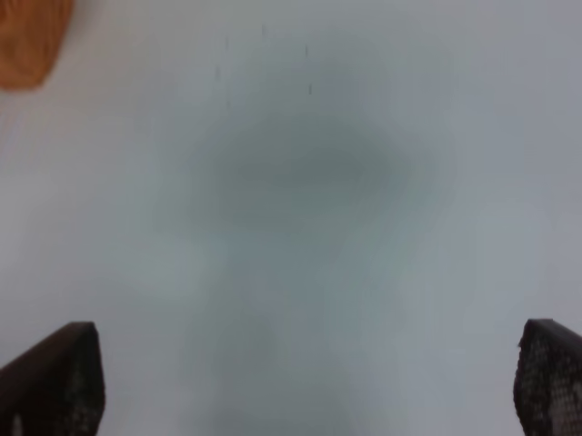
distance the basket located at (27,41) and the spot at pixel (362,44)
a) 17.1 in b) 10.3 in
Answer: b
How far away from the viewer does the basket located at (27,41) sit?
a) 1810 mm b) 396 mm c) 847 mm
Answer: b
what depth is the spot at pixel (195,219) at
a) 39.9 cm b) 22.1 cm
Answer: a
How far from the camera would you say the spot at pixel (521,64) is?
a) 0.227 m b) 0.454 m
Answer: b
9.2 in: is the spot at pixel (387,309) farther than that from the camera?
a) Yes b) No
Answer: a
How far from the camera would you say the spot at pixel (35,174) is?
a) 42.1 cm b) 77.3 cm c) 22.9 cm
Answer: a
